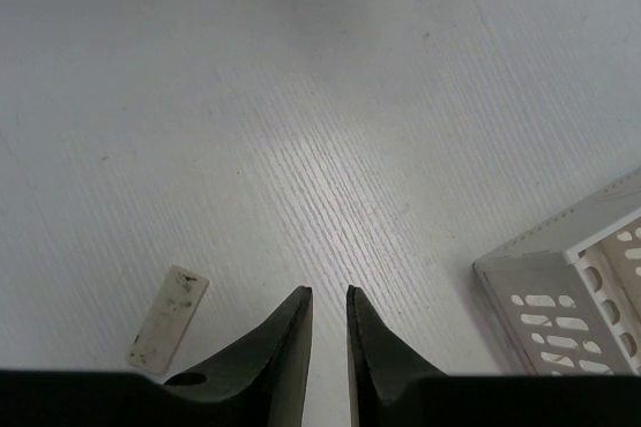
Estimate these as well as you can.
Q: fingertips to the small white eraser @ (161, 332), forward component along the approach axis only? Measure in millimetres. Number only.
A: 34
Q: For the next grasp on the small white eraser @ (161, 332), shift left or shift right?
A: left
